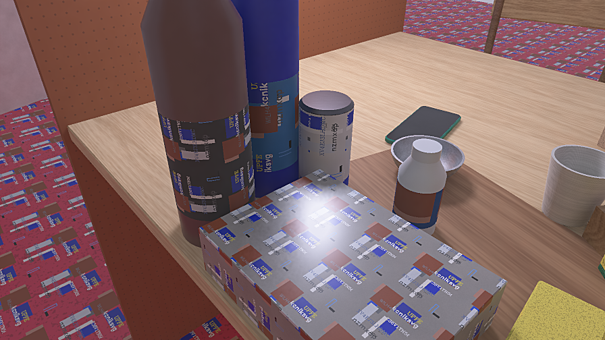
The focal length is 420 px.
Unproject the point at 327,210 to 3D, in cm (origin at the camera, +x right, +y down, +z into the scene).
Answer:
(2.5, 4.1, 42.7)

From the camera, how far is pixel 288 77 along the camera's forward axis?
46.8 centimetres

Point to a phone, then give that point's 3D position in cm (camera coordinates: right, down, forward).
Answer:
(425, 124), at (20.2, -7.5, 69.8)

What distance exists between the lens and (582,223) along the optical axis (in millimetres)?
491

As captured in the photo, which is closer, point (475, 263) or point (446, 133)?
point (475, 263)

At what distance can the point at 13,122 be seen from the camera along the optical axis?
2.199 m

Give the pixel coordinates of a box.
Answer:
(344, 269)

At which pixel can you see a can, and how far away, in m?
[325, 133], 0.488 m

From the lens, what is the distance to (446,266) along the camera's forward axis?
1.191ft

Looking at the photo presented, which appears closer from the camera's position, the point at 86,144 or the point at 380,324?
the point at 380,324

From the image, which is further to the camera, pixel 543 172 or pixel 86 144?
pixel 86 144

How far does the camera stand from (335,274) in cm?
35.4

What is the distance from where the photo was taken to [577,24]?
138.2 centimetres

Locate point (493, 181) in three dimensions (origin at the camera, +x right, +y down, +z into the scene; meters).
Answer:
(0.260, 0.016, 0.575)

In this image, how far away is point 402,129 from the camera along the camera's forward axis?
2.235ft

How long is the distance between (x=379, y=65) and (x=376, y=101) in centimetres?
20.4

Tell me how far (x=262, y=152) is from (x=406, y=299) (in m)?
0.247

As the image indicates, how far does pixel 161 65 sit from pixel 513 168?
0.494m

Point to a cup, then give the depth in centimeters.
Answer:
(573,187), 46.4 centimeters

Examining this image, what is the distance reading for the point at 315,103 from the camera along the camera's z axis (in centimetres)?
49.1

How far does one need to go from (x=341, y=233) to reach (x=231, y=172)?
0.404ft
